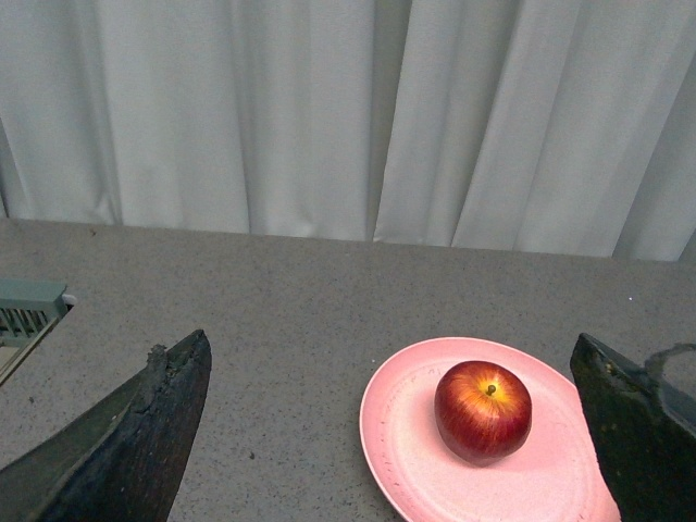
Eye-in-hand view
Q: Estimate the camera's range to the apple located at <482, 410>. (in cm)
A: approx. 34.2 centimetres
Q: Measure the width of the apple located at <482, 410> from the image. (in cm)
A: approx. 7.8 centimetres
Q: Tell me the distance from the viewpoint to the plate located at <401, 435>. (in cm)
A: approx. 39.3 centimetres
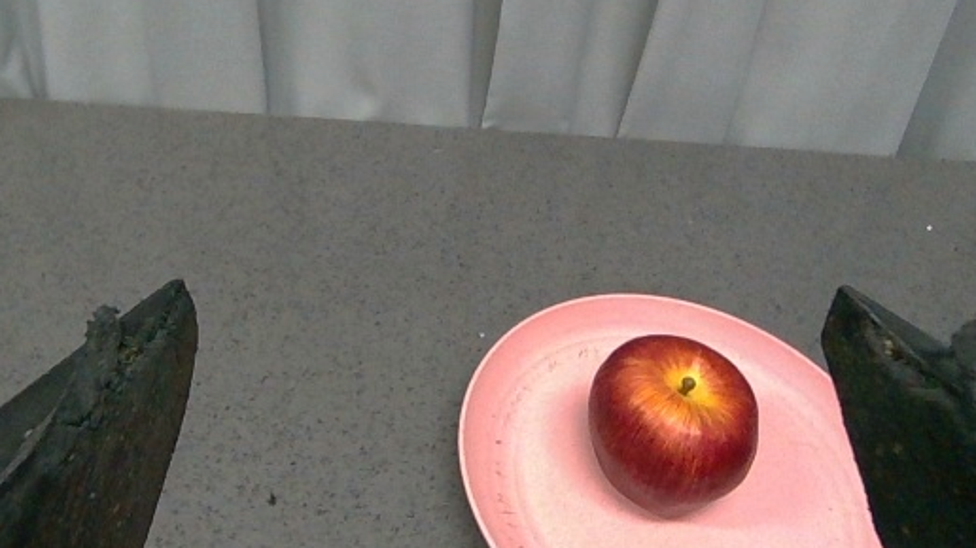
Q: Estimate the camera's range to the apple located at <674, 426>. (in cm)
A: approx. 34.2 centimetres
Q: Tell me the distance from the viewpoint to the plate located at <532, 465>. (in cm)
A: approx. 39.4 centimetres
